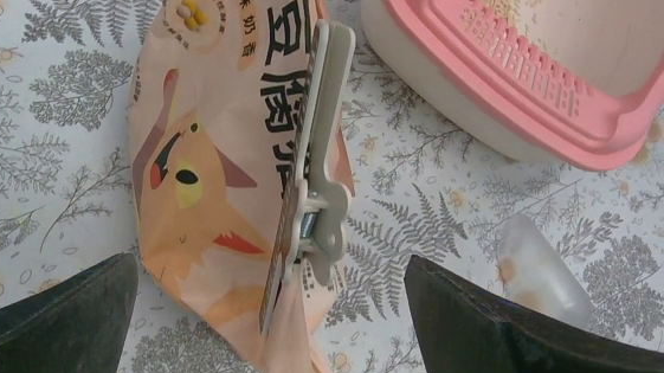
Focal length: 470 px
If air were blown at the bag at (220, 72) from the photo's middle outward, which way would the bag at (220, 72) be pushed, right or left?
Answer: left
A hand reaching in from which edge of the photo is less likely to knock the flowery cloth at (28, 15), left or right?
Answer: right
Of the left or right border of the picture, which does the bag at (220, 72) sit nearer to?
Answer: left
